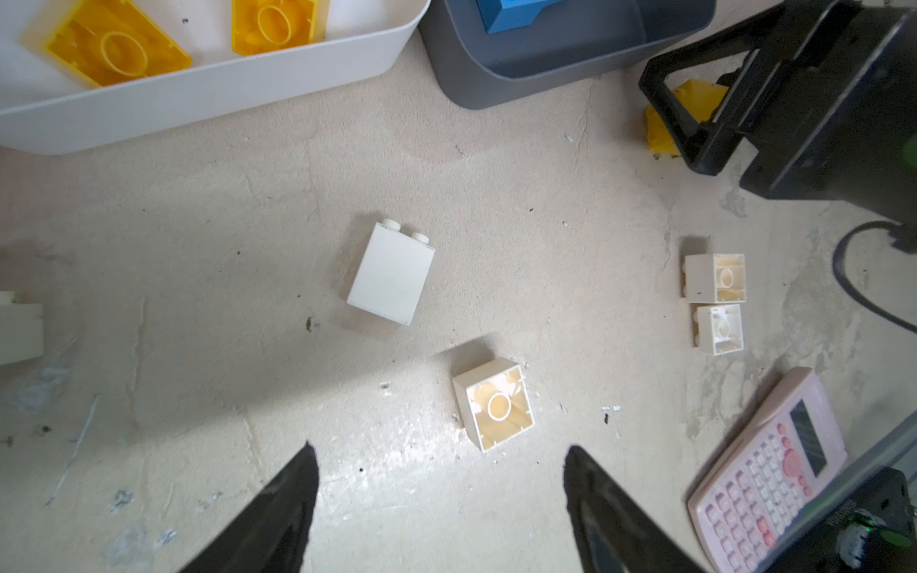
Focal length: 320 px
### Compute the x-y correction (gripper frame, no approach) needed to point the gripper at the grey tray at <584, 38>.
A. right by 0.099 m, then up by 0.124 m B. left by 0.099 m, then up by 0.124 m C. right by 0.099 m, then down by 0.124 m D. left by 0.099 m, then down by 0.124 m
A.

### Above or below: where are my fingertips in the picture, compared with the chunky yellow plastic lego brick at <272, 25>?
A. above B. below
B.

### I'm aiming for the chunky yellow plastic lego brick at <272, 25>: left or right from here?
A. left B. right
A.

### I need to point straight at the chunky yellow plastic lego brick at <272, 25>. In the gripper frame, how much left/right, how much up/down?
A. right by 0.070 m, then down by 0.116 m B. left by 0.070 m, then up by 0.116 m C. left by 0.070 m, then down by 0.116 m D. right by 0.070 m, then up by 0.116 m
B.

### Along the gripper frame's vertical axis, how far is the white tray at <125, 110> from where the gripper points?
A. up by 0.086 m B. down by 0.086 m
A.

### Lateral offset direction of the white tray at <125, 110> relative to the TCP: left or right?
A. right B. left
B.

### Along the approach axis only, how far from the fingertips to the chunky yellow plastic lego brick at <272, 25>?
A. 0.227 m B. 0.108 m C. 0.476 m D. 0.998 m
B.

